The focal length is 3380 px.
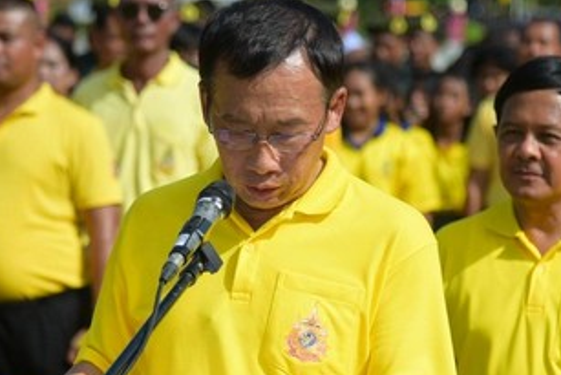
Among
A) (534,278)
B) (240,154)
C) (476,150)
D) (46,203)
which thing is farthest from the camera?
(476,150)

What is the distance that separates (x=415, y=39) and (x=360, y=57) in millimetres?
7089

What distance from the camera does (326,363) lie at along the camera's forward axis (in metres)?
6.84

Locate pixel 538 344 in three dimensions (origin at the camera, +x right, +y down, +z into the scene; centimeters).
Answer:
(67, 41, 879)

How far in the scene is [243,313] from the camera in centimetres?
687

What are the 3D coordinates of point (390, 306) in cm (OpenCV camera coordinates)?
(22, 24, 685)

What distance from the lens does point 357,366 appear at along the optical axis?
6892 millimetres

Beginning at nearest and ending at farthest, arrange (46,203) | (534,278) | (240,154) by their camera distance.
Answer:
(240,154) → (534,278) → (46,203)

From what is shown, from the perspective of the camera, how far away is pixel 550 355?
8773mm

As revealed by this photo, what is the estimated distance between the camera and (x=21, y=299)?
12576 mm

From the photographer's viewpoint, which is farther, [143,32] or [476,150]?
[476,150]

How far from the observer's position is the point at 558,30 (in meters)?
19.2

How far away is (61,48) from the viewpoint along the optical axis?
18000mm

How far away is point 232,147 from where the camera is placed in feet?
22.2

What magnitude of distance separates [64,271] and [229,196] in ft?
20.2

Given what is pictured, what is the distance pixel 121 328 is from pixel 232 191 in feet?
2.37

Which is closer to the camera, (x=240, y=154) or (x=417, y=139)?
(x=240, y=154)

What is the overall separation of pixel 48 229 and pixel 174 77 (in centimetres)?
166

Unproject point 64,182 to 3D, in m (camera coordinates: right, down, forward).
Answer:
(-0.80, -0.02, 12.57)

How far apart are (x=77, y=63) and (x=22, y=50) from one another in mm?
8605

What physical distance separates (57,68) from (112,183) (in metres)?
4.86

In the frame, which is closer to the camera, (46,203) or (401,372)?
(401,372)

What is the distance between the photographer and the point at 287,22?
677 cm
